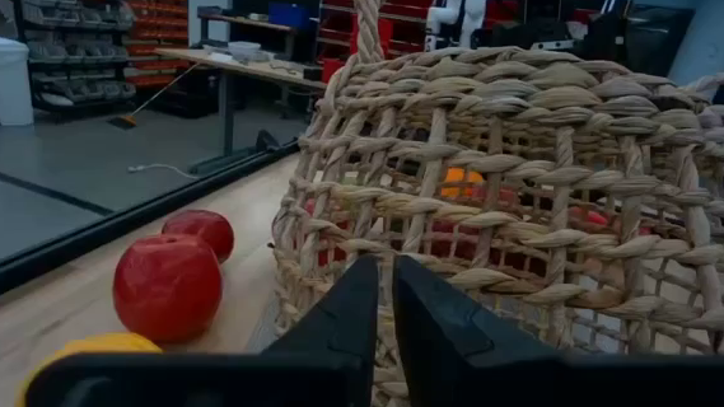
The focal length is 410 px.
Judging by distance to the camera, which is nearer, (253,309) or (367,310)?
(367,310)

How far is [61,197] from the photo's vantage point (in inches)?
79.92

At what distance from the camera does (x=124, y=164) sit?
256.2 cm

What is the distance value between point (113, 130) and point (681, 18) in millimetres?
5636

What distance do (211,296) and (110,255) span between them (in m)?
0.152

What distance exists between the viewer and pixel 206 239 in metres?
0.360

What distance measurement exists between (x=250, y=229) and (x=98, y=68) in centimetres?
354.7

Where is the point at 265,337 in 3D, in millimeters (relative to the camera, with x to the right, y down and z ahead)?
(-75, 104, 318)

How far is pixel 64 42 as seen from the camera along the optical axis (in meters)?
2.978

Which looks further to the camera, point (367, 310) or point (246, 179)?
point (246, 179)

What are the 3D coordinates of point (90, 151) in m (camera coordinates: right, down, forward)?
(-1.770, -0.337, 2.631)

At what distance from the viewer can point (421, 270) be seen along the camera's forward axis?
94mm

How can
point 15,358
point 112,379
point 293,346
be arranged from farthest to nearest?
point 15,358 → point 293,346 → point 112,379

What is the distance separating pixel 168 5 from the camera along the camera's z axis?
367.8 centimetres

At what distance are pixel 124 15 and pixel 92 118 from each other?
2.871 feet

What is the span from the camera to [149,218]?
0.446 m

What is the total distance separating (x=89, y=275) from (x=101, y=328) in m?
0.074

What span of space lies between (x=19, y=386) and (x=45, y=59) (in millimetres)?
3529

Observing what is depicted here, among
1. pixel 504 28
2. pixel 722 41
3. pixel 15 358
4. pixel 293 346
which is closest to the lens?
pixel 293 346

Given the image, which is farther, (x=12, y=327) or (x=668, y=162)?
(x=12, y=327)

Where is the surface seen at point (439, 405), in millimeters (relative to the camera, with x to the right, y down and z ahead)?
(13, 35, 71)

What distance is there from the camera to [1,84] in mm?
2600

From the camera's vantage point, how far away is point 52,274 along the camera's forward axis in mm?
346
